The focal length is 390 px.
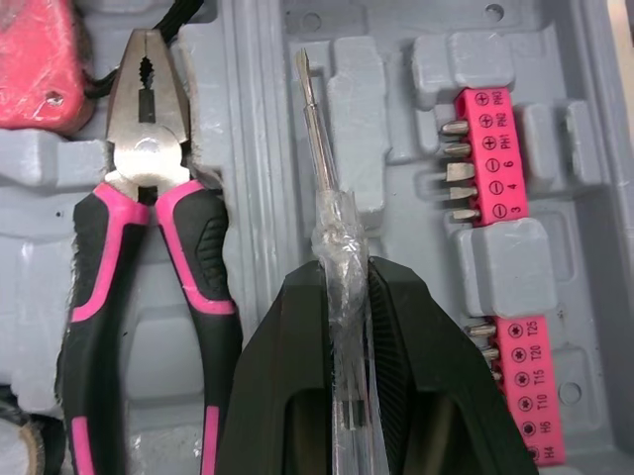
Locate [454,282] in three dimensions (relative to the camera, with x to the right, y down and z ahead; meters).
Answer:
(0.048, 0.016, 0.135)

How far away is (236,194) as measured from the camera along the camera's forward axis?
126mm

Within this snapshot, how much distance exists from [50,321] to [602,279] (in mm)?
184

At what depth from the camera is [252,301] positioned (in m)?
0.121

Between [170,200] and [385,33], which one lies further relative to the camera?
[385,33]

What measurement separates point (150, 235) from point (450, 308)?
0.108m

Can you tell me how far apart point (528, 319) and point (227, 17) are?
0.466 feet

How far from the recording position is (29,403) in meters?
0.119

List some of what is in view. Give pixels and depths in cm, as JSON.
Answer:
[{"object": "screwdriver", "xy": [329, 233], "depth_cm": 9.8}, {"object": "pliers", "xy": [147, 158], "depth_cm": 12.6}]

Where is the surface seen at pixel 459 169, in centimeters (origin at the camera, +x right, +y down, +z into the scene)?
(4.9, -2.3, 13.2)

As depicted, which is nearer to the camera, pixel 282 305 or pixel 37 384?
pixel 282 305

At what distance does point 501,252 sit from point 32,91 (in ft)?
0.526

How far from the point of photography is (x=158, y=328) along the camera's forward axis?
0.131 m

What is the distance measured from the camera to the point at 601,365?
136 mm

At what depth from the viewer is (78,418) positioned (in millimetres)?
114

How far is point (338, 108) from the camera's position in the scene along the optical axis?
0.130 meters

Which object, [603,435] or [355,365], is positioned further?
[603,435]

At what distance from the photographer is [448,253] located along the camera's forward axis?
0.137m
